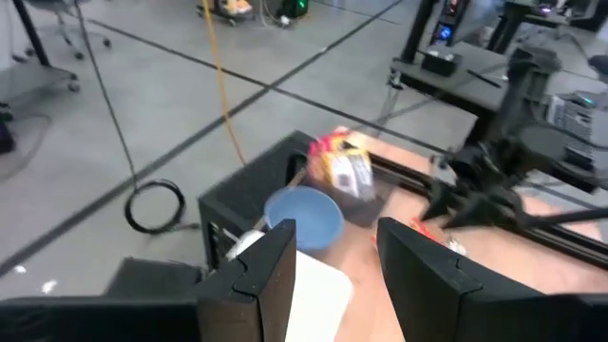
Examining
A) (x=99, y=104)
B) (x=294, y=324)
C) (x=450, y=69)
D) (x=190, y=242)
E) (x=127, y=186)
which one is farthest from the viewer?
(x=99, y=104)

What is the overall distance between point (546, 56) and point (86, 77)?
3.258 metres

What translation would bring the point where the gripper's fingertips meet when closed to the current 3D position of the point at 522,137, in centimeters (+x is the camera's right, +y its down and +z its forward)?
(31.7, -7.6, 35.3)

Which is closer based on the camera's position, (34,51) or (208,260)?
(208,260)

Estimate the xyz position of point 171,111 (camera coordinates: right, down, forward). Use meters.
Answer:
(-1.098, -0.511, 2.494)

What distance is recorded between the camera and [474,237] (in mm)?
716

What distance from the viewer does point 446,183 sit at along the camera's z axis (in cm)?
55.1

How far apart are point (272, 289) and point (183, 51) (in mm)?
3820

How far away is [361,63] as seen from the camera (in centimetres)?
379.5

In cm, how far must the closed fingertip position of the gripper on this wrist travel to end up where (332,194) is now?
56.4

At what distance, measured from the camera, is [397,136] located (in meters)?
2.637

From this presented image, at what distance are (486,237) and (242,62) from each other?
318.5 centimetres

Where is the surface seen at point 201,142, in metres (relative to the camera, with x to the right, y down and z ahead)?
(-0.762, -0.237, 2.242)

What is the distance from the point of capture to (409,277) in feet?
0.261

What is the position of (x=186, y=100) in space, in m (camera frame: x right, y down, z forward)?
(-1.035, -0.642, 2.651)

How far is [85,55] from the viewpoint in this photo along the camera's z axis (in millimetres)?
2997

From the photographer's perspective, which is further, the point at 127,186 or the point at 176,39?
the point at 176,39

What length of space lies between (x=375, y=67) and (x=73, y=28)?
3.477 metres

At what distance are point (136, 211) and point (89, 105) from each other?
4.190 feet

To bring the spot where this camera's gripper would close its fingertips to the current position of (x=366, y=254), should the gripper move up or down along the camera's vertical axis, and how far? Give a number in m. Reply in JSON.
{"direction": "down", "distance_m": 0.146}

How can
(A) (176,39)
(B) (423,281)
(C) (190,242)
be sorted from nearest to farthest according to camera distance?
(B) (423,281) < (C) (190,242) < (A) (176,39)

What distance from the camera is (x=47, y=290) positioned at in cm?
132.0

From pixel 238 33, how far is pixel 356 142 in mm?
3712

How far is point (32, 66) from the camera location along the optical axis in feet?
7.960

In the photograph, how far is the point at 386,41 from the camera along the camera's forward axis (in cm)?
461.7

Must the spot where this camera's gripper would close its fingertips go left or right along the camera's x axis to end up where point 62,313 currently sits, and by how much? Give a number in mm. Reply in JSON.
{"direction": "left", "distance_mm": 39}
